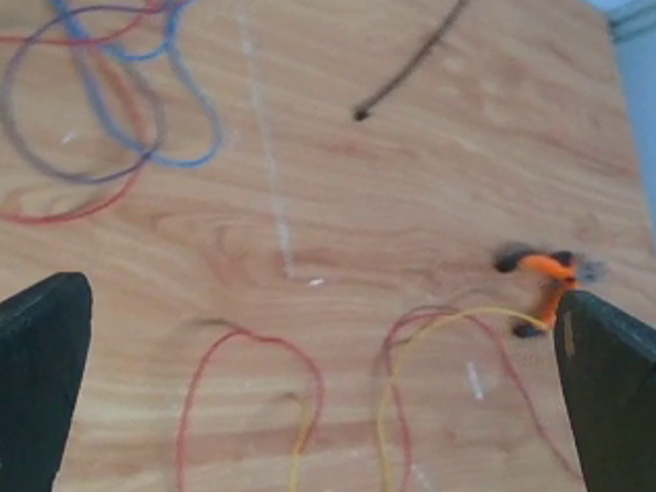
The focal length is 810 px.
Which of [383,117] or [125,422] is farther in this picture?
[383,117]

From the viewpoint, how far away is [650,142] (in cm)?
95.2

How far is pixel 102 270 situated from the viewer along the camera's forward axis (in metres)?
0.37

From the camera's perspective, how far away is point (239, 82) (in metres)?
0.46

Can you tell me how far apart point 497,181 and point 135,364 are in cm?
37.2

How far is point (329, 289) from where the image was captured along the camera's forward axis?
47.8cm

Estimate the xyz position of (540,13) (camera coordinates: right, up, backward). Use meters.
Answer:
(0.211, 0.231, -0.793)

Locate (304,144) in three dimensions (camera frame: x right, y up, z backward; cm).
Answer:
(-1.5, 6.2, -49.2)

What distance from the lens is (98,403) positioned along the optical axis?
356mm

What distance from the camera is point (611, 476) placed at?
4.79 inches

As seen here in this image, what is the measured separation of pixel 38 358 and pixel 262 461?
303 mm

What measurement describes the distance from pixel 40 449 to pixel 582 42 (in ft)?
2.71

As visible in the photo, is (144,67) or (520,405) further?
(520,405)

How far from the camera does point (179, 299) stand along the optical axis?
39.9 cm

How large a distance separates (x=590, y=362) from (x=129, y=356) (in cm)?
27.8

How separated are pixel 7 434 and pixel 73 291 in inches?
1.32

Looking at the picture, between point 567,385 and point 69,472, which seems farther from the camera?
point 69,472

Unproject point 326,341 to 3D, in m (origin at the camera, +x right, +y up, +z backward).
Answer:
(-0.001, -0.054, -0.466)

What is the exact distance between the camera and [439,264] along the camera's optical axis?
565 millimetres

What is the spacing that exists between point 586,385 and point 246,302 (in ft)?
1.01

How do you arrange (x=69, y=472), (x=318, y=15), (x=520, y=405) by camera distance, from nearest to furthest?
1. (x=69, y=472)
2. (x=318, y=15)
3. (x=520, y=405)

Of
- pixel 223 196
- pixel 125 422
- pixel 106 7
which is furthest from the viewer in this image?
pixel 223 196

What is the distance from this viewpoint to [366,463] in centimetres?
46.8
